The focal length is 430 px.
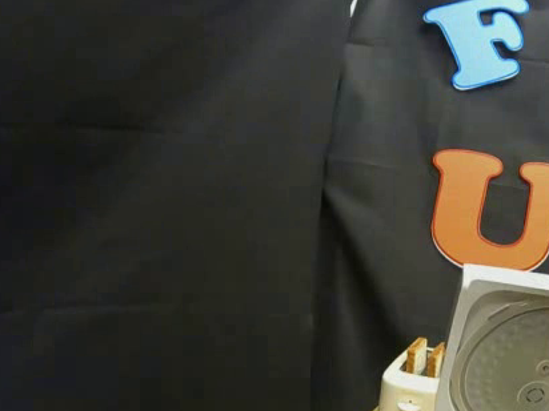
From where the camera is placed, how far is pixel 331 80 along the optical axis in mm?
982

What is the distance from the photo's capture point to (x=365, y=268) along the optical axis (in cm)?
93.0

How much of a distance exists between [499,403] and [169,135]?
71.3 centimetres

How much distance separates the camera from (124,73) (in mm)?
709

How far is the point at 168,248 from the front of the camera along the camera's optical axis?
771 millimetres

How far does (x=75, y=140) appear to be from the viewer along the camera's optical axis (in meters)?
0.67

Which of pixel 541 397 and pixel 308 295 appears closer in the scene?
pixel 541 397

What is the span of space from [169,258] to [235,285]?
0.16m

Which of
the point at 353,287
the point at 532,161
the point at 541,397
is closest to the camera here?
the point at 541,397

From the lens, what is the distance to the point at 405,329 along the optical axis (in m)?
0.87

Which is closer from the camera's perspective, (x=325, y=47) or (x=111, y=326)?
(x=111, y=326)

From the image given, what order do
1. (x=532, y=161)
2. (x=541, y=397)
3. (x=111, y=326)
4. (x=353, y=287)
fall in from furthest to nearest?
(x=353, y=287) → (x=532, y=161) → (x=111, y=326) → (x=541, y=397)

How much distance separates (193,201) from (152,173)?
0.341ft

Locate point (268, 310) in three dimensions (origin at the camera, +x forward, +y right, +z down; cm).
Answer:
(88.8, -1.7, 25.1)

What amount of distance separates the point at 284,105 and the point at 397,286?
52.1cm

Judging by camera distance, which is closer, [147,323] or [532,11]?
[147,323]

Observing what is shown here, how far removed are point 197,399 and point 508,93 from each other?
1.01 m

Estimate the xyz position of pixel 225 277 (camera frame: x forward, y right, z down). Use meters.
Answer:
(0.836, -0.099, 0.156)

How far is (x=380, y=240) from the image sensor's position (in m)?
0.92

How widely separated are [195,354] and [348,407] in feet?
1.41

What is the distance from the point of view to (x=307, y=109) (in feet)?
3.11

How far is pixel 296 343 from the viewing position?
927mm

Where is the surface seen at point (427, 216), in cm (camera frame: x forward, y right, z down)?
(88.9, 33.0, 2.1)
